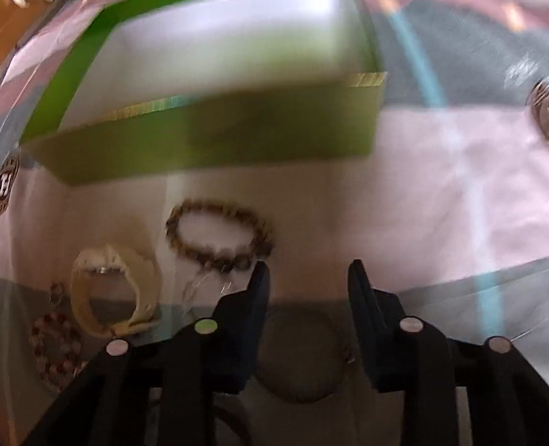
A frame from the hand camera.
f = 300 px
Is pixel (150, 53) or pixel (301, 126) the nearer one? Answer: pixel (301, 126)
Tell me how far into the scene pixel (85, 269) sits, measured from the camera. [millimetres] Digits only. Answer: 176
Tell me how far into the scene pixel (311, 384) sits, measured from the camera. [millimetres] Digits only. Answer: 153
